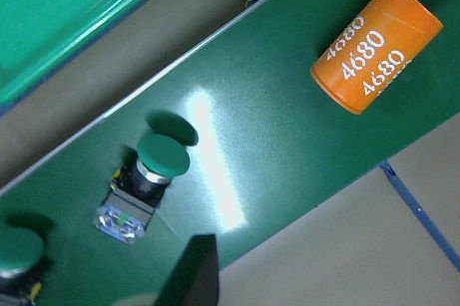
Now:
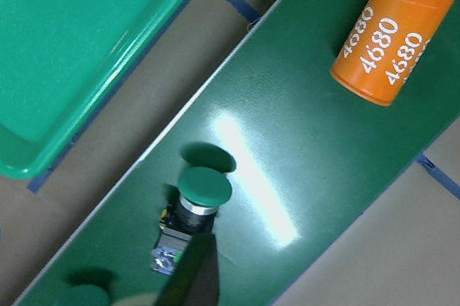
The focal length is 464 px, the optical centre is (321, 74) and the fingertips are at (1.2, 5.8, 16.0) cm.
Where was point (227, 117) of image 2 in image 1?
[199, 92]
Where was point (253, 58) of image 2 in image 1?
[238, 41]
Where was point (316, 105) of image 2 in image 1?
[289, 99]
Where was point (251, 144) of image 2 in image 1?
[218, 124]
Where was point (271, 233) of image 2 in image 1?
[218, 213]
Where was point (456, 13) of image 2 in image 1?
[441, 41]
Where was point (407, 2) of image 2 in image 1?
[398, 20]
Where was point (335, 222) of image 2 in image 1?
[283, 215]
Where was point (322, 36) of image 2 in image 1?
[310, 34]
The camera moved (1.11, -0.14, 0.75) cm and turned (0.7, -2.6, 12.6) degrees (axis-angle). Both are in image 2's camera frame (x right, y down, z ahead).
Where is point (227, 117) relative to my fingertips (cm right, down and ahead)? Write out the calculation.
Match in image 1: (199, 92)
Lens distortion: small
Corrected for the turn = (199, 92) rotated by (-0.7, 2.6, -12.6) degrees = (228, 121)
Shift in y = 121 - 117 = 4 px, too small to triangulate
Estimated depth: about 32.7 cm
Right of the camera = (x - centre x) * depth / focal length = (227 - 321) * 32.7 / 464 = -6.6 cm
Down from the camera = (y - centre y) * depth / focal length = (117 - 74) * 32.7 / 464 = 3.0 cm
From the fingertips = (right, down, depth) - fingertips = (-6.6, 3.0, 32.7) - (1.2, 5.8, 16.0) = (-7.8, -2.8, 16.7) cm
If I closed now, would that point be between the fingertips? no
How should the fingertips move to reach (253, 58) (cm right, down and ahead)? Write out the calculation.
Match in image 1: (238, 41)
Lens distortion: small
Corrected for the turn = (238, 41) rotated by (-0.7, 2.6, -12.6) degrees = (255, 63)
Shift in y = 63 - 58 = 5 px, too small to triangulate
Estimated depth: about 31.6 cm
Right of the camera = (x - centre x) * depth / focal length = (253 - 321) * 31.6 / 464 = -4.6 cm
Down from the camera = (y - centre y) * depth / focal length = (58 - 74) * 31.6 / 464 = -1.1 cm
From the fingertips = (right, down, depth) - fingertips = (-4.6, -1.1, 31.6) - (1.2, 5.8, 16.0) = (-5.8, -6.9, 15.6) cm
If I closed now, would that point be between the fingertips? no
